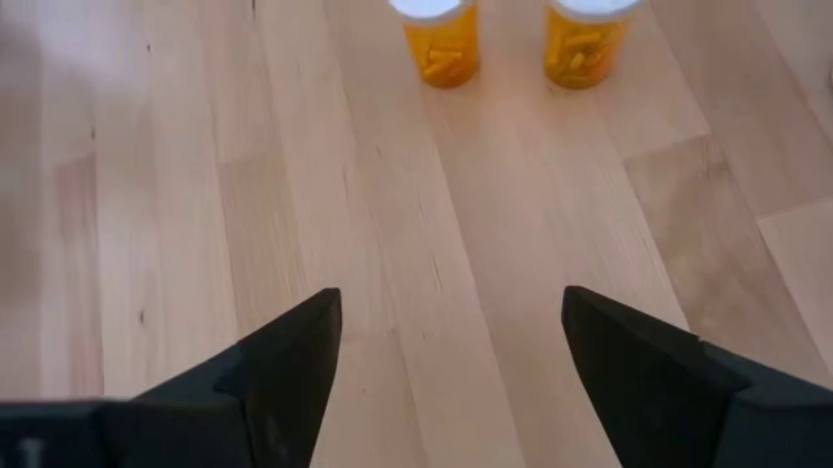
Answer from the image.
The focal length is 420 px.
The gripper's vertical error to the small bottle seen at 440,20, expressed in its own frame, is 8.0cm up.
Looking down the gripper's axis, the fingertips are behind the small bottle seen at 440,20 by 12.0cm.
